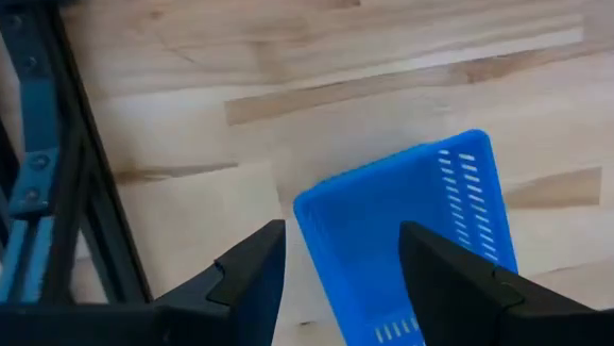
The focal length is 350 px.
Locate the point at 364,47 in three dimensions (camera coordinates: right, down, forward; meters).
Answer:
(0.040, -0.085, 0.234)

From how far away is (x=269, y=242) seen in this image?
0.09 metres

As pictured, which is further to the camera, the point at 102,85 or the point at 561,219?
the point at 561,219

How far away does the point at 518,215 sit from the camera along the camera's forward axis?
0.910ft

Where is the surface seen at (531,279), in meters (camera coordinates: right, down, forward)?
(0.199, 0.094, 0.295)

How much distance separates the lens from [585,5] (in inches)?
9.25

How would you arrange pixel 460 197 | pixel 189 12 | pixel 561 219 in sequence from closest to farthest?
1. pixel 189 12
2. pixel 460 197
3. pixel 561 219

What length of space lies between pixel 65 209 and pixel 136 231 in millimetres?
76

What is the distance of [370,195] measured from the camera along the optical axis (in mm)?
261

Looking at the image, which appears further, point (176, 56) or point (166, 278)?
point (166, 278)

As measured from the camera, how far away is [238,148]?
9.77 inches

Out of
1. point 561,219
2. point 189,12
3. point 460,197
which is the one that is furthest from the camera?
point 561,219

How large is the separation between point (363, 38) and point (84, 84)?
0.19 metres

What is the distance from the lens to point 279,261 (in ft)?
0.31

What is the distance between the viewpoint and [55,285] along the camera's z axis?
0.552ft

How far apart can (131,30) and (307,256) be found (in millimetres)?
201

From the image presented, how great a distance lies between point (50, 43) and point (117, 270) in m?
0.16

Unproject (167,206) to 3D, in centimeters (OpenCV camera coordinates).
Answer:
(-10.3, 2.5, 25.7)

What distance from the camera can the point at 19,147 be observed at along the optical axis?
0.23 m

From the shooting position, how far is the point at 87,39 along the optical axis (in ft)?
0.73

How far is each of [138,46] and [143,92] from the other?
29 mm

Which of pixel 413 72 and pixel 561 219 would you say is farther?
pixel 561 219

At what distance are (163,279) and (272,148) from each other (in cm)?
13.7
